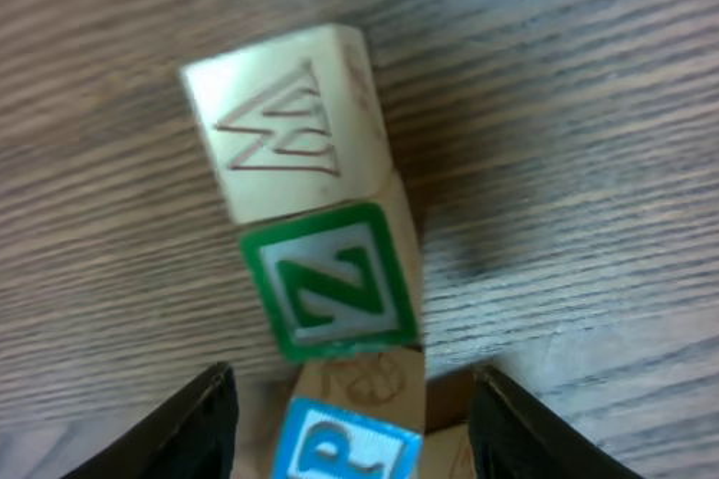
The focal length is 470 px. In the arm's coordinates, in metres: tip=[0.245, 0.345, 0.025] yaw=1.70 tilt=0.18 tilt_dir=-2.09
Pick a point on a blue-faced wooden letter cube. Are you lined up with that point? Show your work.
Blue-faced wooden letter cube: pixel (337, 445)
Spot straight below the gripper: (368, 309)
Error right in the image ≈ -0.002 m
Error up in the image ≈ -0.018 m
Image right, in the arm's axes = (cos(yaw), sin(yaw)) = (cos(1.70), sin(1.70)) = (-0.129, 0.992)
Image up, in the arm's axes = (-sin(yaw), cos(yaw)) = (-0.992, -0.129)
Move = error right * image right + error up * image up = -0.002 * (-0.129, 0.992) + (-0.018) * (-0.992, -0.129) = (0.018, 0.000) m
Target = tip + move = (0.245, 0.345) + (0.018, 0.000) = (0.263, 0.345) m
Distance to move = sqrt(0.018^2 + 0.000^2) = 0.018 m
Lined up (within 0.02 m)? 0.018 < 0.02, so yes
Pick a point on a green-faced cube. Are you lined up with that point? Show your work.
Green-faced cube: pixel (331, 258)
Spot straight below the gripper: (368, 309)
Error right in the image ≈ -0.003 m
Error up in the image ≈ 0.028 m
Image right, in the arm's axes = (cos(yaw), sin(yaw)) = (cos(1.70), sin(1.70)) = (-0.129, 0.992)
Image up, in the arm's axes = (-sin(yaw), cos(yaw)) = (-0.992, -0.129)
Move = error right * image right + error up * image up = -0.003 * (-0.129, 0.992) + 0.028 * (-0.992, -0.129) = (-0.027, -0.007) m
Target = tip + move = (0.245, 0.345) + (-0.027, -0.007) = (0.218, 0.338) m
Distance to move = sqrt((-0.027)^2 + (-0.007)^2) = 0.028 m
Lined up (within 0.02 m)? 0.028 >= 0.02, so no
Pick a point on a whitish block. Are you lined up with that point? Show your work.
Whitish block: pixel (284, 98)
Spot straight below the gripper: (368, 309)
Error right in the image ≈ -0.012 m
Error up in the image ≈ 0.057 m
Image right, in the arm's axes = (cos(yaw), sin(yaw)) = (cos(1.70), sin(1.70)) = (-0.129, 0.992)
Image up, in the arm's axes = (-sin(yaw), cos(yaw)) = (-0.992, -0.129)
Move = error right * image right + error up * image up = -0.012 * (-0.129, 0.992) + 0.057 * (-0.992, -0.129) = (-0.055, -0.019) m
Target = tip + move = (0.245, 0.345) + (-0.055, -0.019) = (0.190, 0.326) m
Distance to move = sqrt((-0.055)^2 + (-0.019)^2) = 0.058 m
Lined up (within 0.02 m)? 0.058 >= 0.02, so no
